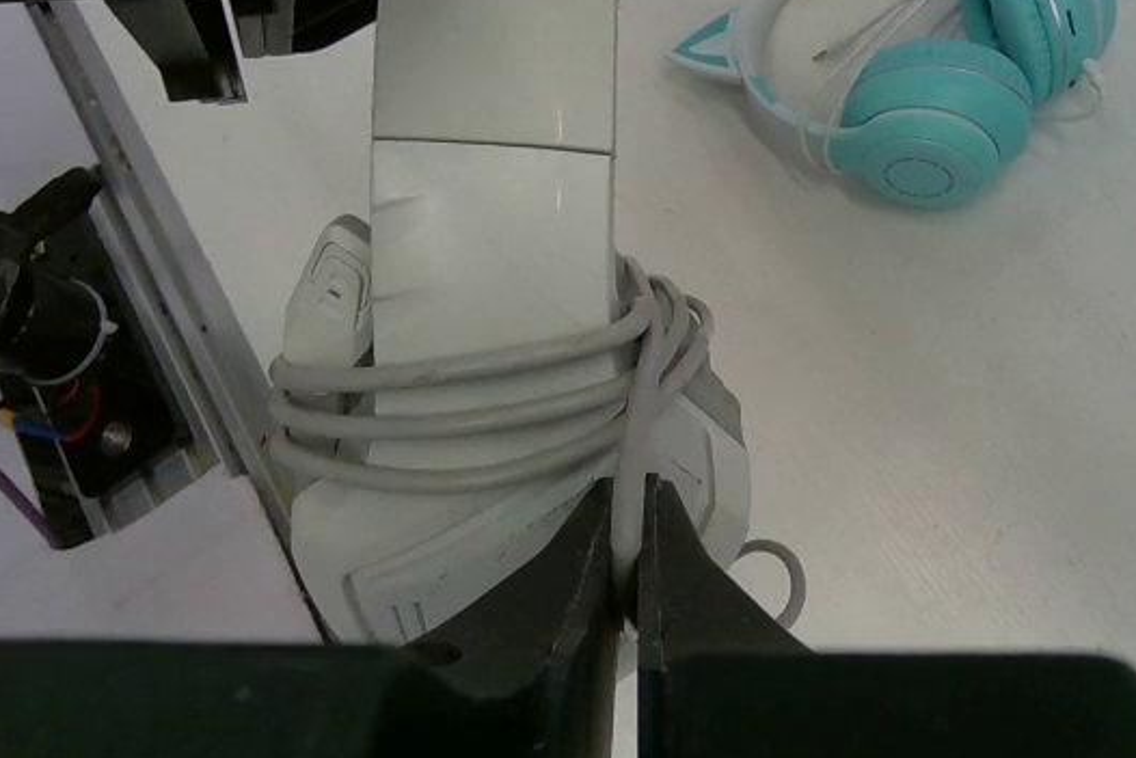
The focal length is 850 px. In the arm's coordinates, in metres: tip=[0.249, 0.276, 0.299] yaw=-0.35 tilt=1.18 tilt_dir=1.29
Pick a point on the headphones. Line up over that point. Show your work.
Headphones: pixel (934, 117)
Spot straight below the gripper: (754, 592)
Gap right in the picture ≈ 0.090 m
Gap up in the picture ≈ 0.202 m
Picture right, in the arm's axes = (cos(yaw), sin(yaw)) = (cos(-0.35), sin(-0.35)) = (0.939, -0.343)
Picture up, in the arm's axes = (-sin(yaw), cos(yaw)) = (0.343, 0.939)
Move = gap right · picture right + gap up · picture up = 0.090 · (0.939, -0.343) + 0.202 · (0.343, 0.939) = (0.154, 0.159) m
Goal = tip + move = (0.249, 0.276) + (0.154, 0.159) = (0.403, 0.435) m
Length of the move = √(0.154² + 0.159²) = 0.221 m
Lined up before the move (within 0.02 m)? 0.221 ≥ 0.02, so no
